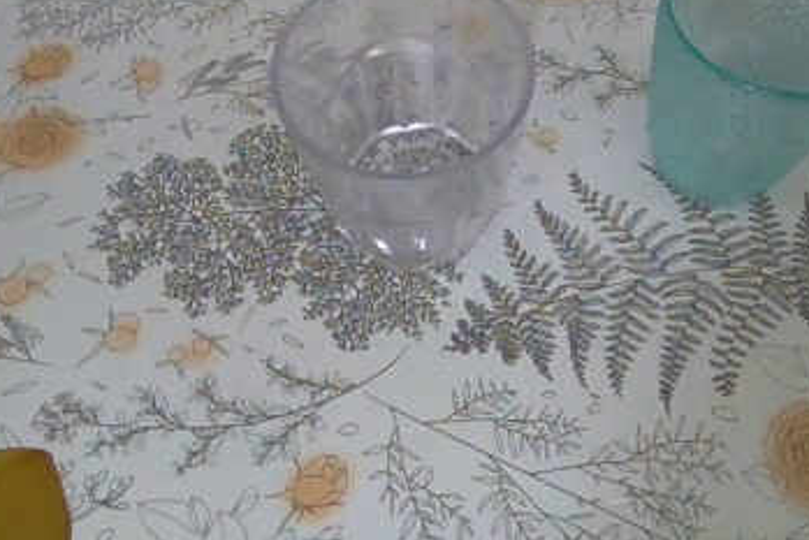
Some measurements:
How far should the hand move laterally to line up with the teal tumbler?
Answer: right: 10.6 centimetres
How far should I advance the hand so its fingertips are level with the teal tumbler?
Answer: 26.5 centimetres
